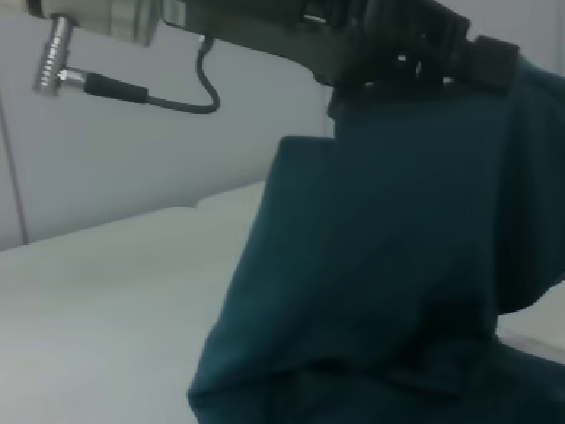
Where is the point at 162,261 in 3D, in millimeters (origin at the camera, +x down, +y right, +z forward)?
(44, -107, 778)

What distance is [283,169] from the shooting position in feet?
1.52

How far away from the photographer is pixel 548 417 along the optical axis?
48.4 cm

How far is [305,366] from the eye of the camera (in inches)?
20.16

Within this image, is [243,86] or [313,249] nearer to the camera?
[313,249]

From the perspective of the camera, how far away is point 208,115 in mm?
964

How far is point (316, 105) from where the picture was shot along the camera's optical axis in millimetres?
1045

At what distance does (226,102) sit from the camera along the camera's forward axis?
0.97 metres

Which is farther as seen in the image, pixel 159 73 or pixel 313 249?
pixel 159 73

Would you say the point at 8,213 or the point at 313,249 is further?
the point at 8,213

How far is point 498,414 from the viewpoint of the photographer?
19.34 inches

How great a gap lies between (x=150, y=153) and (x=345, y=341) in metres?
0.48

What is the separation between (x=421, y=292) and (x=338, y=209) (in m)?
0.08

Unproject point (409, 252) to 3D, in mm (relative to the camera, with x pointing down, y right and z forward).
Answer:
(22, 70, 486)

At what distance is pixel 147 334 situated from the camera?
0.63m

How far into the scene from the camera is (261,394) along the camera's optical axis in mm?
507

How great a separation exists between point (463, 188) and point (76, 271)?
1.356ft

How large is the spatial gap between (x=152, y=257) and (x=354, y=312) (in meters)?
0.34

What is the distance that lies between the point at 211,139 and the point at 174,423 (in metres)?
0.51

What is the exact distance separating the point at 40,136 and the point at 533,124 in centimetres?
53.4

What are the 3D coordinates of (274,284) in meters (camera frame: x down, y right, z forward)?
(0.039, -0.004, 0.474)
